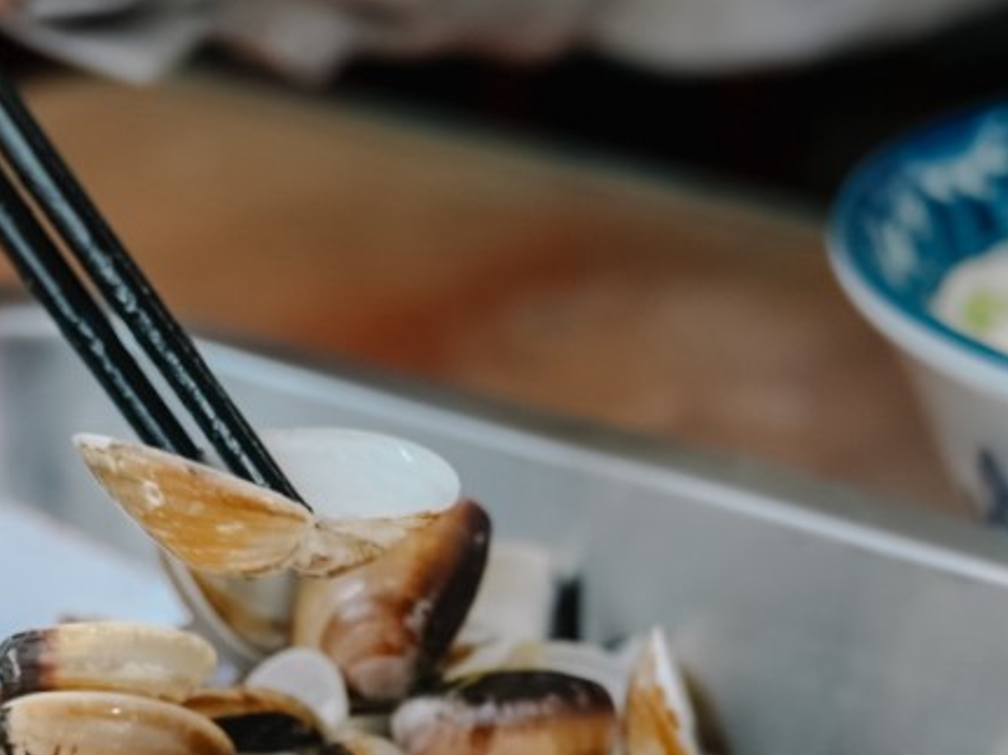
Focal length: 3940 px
### how big is the open clam shell seen at (277, 524) lengthwise
Round it. Don't use digits.
Four centimetres

